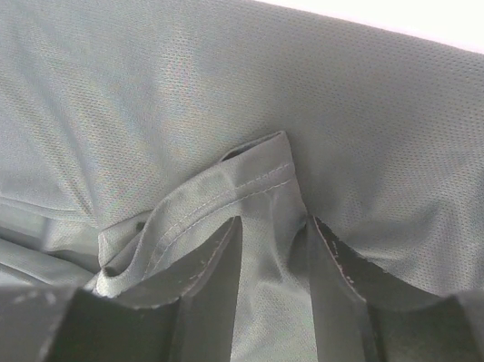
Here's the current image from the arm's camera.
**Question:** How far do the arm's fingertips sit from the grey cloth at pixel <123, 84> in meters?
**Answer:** Around 0.090 metres

